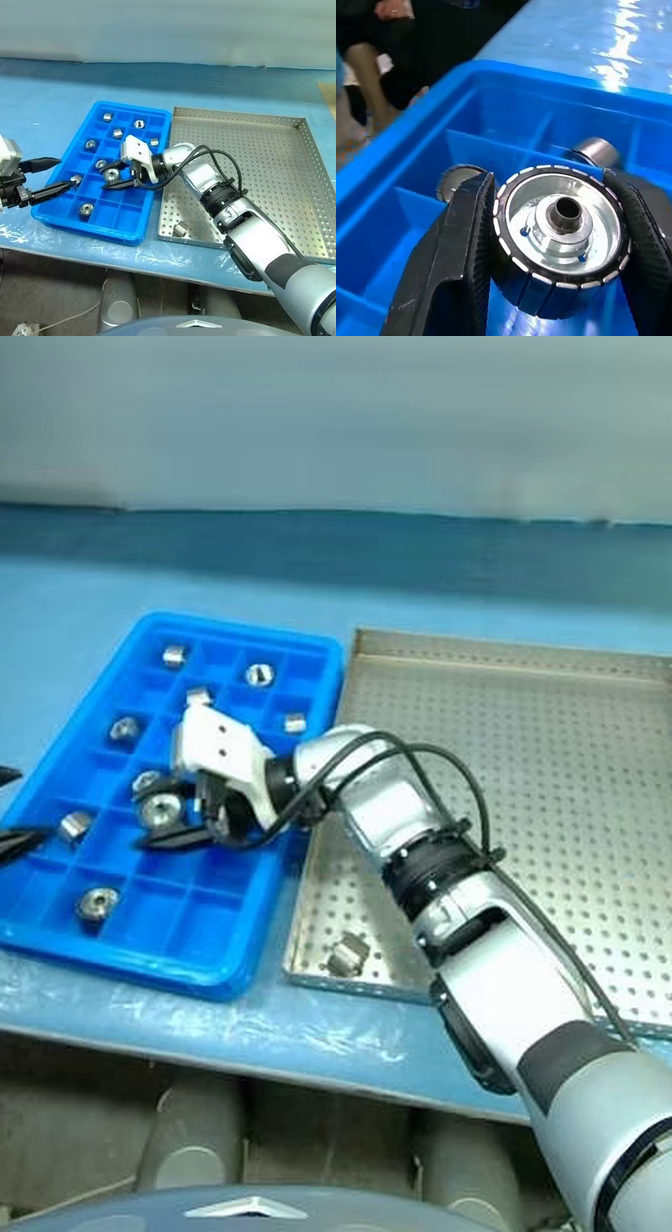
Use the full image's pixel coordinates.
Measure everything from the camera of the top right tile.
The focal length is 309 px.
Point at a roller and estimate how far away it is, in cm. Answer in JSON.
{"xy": [560, 223], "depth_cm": 7.2}
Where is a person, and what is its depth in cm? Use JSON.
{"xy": [384, 7], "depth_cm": 90.7}
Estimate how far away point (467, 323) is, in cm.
6.3
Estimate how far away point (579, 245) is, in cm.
7.2
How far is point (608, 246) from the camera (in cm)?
7.4
